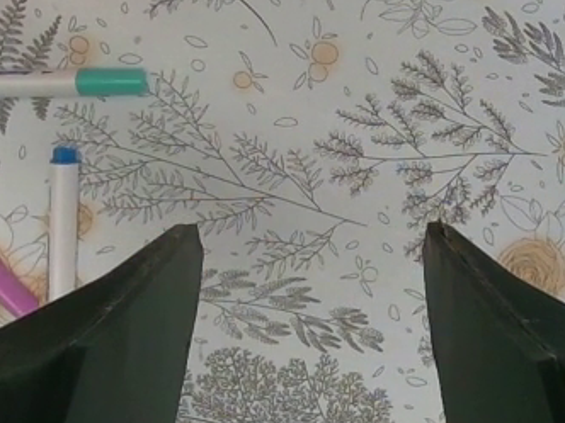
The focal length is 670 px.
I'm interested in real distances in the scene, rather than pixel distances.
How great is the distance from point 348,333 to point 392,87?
0.127m

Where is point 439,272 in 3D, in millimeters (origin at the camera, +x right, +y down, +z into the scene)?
(31, 12, 131)

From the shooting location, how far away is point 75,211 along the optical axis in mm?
322

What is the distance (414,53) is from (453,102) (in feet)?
0.105

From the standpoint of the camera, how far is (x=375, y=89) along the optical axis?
12.91 inches

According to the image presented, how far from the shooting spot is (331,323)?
0.344m

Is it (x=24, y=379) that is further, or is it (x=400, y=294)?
(x=400, y=294)

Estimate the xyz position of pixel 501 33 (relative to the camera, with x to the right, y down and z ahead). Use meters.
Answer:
(0.111, -0.091, 0.328)

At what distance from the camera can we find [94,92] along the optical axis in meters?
0.311

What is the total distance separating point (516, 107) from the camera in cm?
33.5

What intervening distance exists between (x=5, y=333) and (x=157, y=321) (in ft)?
0.090

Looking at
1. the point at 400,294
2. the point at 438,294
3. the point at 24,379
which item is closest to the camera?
the point at 24,379

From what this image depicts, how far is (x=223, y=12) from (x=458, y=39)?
118mm

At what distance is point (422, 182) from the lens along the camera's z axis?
1.105 ft

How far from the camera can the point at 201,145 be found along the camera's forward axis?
1.069ft

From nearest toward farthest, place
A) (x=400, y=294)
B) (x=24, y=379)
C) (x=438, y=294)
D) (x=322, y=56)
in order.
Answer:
1. (x=24, y=379)
2. (x=438, y=294)
3. (x=322, y=56)
4. (x=400, y=294)

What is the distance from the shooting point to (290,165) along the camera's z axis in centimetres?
33.1

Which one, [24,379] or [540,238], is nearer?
[24,379]

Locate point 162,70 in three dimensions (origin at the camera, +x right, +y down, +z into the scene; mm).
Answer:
(-57, -68, 319)

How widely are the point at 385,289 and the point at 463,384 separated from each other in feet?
0.764

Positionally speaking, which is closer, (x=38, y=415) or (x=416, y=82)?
(x=38, y=415)

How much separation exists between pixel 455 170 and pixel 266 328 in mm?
124

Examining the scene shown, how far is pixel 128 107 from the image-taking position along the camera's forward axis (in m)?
0.321
